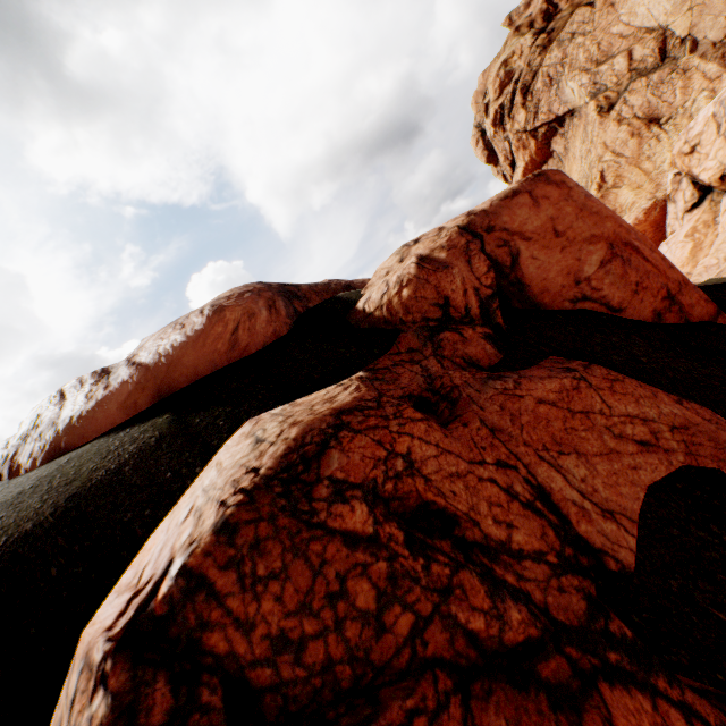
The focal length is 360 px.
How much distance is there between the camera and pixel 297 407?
14.4ft

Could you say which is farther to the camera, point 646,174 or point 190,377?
point 646,174

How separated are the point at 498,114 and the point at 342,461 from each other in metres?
41.7

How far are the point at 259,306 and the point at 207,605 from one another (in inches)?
229

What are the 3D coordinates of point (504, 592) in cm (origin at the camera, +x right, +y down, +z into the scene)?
(111, 180, 285)

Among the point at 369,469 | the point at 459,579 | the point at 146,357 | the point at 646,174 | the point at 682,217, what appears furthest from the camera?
the point at 646,174

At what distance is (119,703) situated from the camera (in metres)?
2.34

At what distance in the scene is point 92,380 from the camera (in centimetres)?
728

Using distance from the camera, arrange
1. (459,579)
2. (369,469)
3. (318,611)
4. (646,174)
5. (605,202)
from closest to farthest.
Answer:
1. (318,611)
2. (459,579)
3. (369,469)
4. (646,174)
5. (605,202)

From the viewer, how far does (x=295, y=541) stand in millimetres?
2719

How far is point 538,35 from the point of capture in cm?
3156

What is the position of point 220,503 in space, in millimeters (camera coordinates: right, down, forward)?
(-1188, 1169, 3029)

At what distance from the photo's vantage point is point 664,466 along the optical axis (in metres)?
4.50

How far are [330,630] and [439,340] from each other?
4402 millimetres

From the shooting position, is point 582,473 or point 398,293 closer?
point 582,473

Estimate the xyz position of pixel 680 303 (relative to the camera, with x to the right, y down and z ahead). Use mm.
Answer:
(6189, -1163, 7086)

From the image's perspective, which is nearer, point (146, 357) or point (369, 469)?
point (369, 469)

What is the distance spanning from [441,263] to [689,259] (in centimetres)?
2109

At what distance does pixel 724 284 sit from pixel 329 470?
13.4 m

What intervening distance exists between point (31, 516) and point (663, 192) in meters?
33.8

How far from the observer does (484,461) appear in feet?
13.4

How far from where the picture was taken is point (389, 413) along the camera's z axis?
13.1 feet

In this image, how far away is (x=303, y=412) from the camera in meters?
4.10
